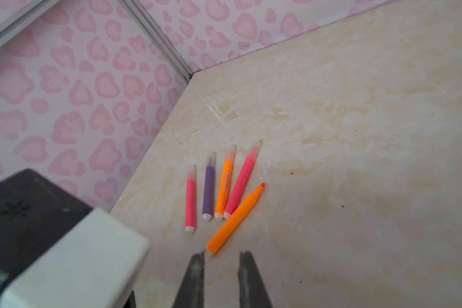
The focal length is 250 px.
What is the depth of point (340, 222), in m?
0.283
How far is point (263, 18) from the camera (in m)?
0.635
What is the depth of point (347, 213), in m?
0.284
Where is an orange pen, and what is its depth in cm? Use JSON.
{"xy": [244, 208], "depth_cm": 35.9}
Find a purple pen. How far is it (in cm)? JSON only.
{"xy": [207, 214], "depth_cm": 39.2}
